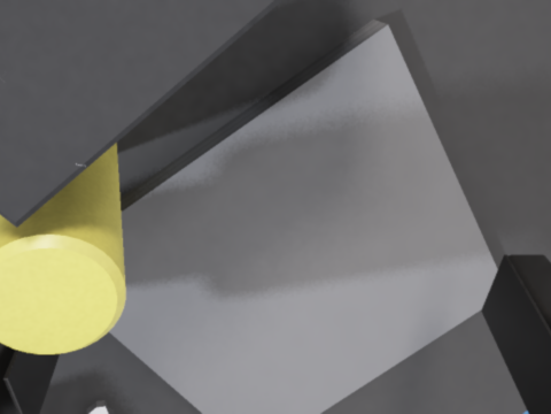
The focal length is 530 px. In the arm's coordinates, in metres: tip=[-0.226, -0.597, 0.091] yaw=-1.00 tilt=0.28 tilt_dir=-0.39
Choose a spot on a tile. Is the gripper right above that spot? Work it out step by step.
Tile: pixel (302, 242)
Where the gripper would land: (262, 243)
Offset right in the picture ≈ 0.011 m
Offset up in the picture ≈ -0.001 m
Picture right, in the arm's axes = (cos(yaw), sin(yaw)) = (cos(-1.00), sin(-1.00)) = (0.540, -0.841)
Picture up, in the arm's axes = (-sin(yaw), cos(yaw)) = (0.841, 0.540)
Move = offset right * picture right + offset up * picture up = 0.011 * (0.540, -0.841) + (-0.001) * (0.841, 0.540) = (0.005, -0.010) m
Target = tip + move = (-0.226, -0.597) + (0.005, -0.010) = (-0.221, -0.607) m
Length of the move = sqrt(0.005^2 + (-0.010)^2) = 0.011 m
Lined up (within 0.02 m)? 0.011 < 0.02, so yes
